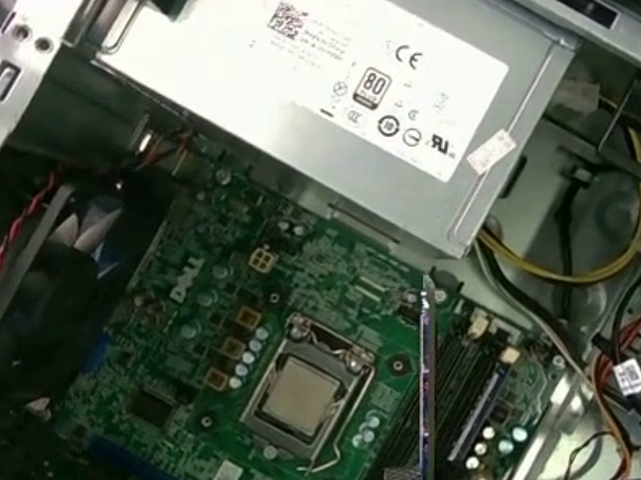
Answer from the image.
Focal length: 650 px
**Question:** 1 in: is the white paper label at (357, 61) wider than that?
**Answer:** yes

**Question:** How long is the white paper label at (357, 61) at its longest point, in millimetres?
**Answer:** Around 75 mm, longest side.

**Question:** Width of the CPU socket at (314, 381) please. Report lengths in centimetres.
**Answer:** 4.8 cm or so.

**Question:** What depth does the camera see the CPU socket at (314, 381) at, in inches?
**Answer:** 13.3 in, roughly.

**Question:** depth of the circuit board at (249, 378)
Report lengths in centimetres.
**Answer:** It's roughly 34.2 cm from the lens.

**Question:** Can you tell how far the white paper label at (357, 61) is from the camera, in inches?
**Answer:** About 8.1 in from the camera.

